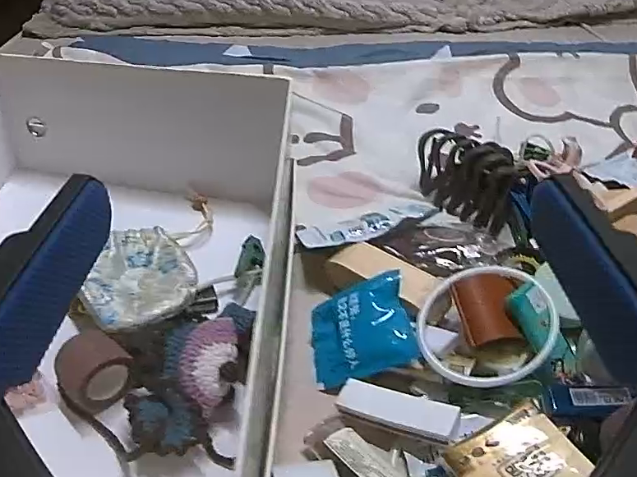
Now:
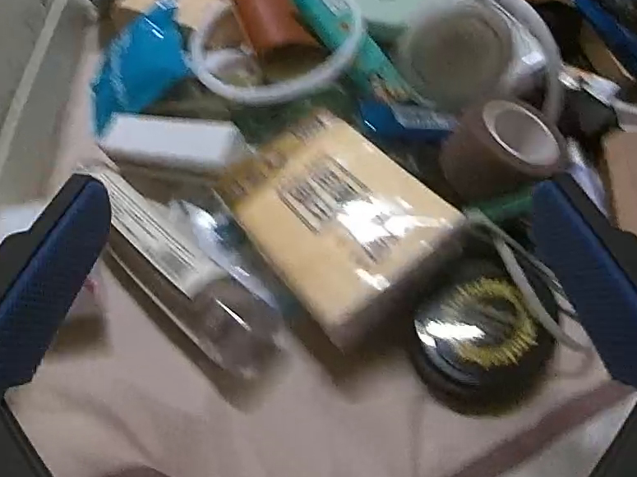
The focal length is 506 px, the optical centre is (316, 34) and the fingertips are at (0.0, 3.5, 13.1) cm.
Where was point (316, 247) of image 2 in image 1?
out of view
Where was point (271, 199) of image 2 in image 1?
[491, 472]
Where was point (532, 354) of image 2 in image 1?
out of view
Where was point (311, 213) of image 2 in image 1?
out of view
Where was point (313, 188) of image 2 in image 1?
[522, 466]
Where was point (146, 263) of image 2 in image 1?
out of view
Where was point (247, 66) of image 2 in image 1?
[462, 347]
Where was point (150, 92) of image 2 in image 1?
[380, 363]
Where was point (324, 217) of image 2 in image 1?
out of view
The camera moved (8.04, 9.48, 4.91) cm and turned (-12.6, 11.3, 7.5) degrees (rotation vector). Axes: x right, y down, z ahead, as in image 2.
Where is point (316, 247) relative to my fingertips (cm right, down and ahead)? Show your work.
Match in image 1: out of view, so can't triangulate
Depth by eye ≈ 14.2 cm
Right of the camera ≈ 0.0 cm
Down from the camera ≈ 6.4 cm
From the fingertips = (right, down, depth) - fingertips = (0.0, 6.4, 14.2) - (0.0, 3.5, 13.1) = (0.0, 2.9, 1.1) cm
Between the fingers? no
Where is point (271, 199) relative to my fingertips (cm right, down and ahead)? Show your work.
Match in image 1: (491, 472)
Lens distortion: too large to triangulate
Depth by eye ≈ 15.9 cm
Right of the camera ≈ -1.5 cm
Down from the camera ≈ 5.4 cm
From the fingertips = (right, down, depth) - fingertips = (-1.5, 5.4, 15.9) - (0.0, 3.5, 13.1) = (-1.5, 1.9, 2.8) cm
Between the fingers? no
